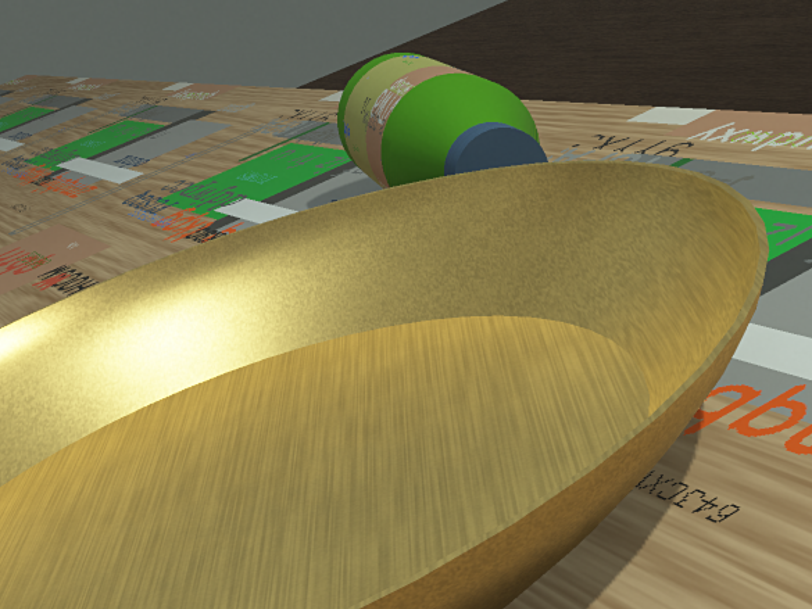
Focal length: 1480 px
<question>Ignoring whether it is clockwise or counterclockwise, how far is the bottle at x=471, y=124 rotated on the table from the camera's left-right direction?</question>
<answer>77°</answer>
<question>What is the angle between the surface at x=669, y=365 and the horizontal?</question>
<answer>37°</answer>
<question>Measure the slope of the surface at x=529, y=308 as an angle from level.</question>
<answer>36°</answer>
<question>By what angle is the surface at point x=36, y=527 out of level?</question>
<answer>0°</answer>
